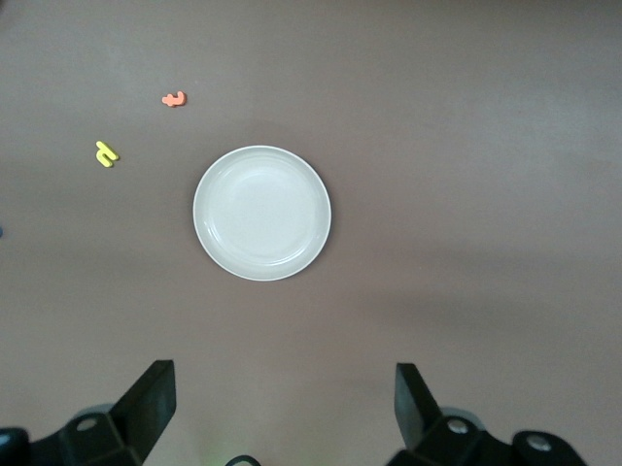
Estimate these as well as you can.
Query: Tell which is farther away: the point at column 16, row 298 or the point at column 98, row 412.
Result: point at column 16, row 298
Query: Tell which is farther away: the point at column 348, row 147 or the point at column 402, row 412.
Result: point at column 348, row 147
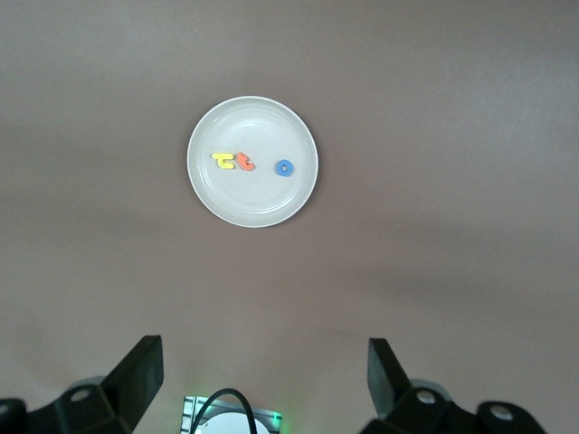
Query: Tell which is farther away: the point at column 213, row 324 or the point at column 119, row 42.
Result: point at column 213, row 324
